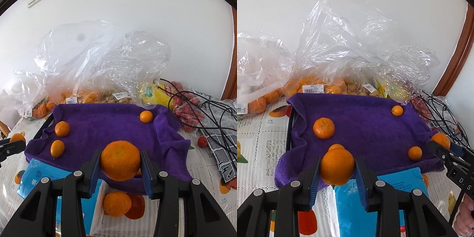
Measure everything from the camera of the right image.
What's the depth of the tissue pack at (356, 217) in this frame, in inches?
4 inches.
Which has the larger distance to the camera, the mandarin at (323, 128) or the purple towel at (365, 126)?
The purple towel.
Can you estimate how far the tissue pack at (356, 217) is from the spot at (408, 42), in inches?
20 inches.
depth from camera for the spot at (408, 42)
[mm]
379 millimetres.
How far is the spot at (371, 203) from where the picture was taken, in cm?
6 centimetres.
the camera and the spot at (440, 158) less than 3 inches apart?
No.
